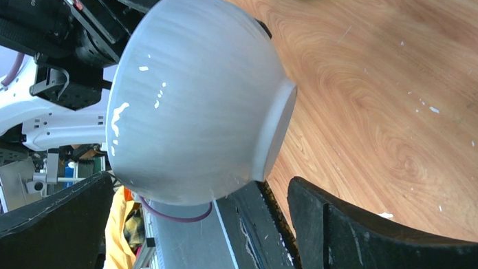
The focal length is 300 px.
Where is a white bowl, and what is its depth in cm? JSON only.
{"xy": [204, 91], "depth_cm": 11.9}
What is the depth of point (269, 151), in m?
0.137
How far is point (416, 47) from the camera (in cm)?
25.7
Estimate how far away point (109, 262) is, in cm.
128.5
